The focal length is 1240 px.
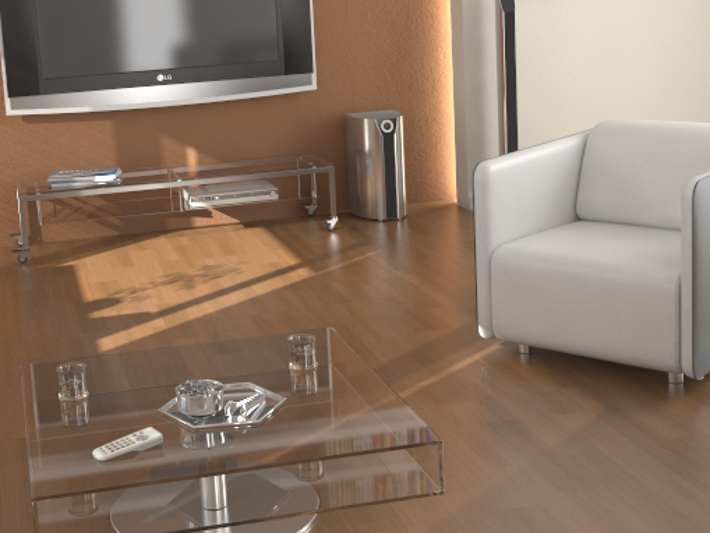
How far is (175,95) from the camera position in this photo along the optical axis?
20.3ft

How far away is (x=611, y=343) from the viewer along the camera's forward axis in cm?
395

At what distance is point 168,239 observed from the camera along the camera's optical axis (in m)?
6.19

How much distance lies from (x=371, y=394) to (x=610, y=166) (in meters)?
1.78

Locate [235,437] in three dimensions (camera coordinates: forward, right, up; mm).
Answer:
(2847, -275, -388)

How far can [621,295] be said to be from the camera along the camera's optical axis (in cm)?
389

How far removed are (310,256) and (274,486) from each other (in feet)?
9.53

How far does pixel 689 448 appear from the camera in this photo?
11.4 ft

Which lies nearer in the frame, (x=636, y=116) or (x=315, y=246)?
(x=315, y=246)

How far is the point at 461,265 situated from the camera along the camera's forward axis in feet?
17.9

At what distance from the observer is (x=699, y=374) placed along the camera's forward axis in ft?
12.6

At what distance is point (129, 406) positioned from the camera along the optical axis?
306cm

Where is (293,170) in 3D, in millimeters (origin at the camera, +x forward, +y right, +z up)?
(6087, -303, 472)

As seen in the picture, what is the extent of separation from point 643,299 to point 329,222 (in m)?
2.57

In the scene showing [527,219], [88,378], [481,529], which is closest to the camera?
[481,529]

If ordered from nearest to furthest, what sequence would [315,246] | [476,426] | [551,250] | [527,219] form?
1. [476,426]
2. [551,250]
3. [527,219]
4. [315,246]

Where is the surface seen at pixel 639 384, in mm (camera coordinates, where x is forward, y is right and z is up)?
(3967, 875, -359)

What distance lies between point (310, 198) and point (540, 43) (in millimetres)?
1452

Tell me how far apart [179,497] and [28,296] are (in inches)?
104

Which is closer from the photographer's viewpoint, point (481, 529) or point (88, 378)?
point (481, 529)

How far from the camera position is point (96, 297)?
517 centimetres

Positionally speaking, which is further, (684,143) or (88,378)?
(684,143)

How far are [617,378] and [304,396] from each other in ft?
4.36
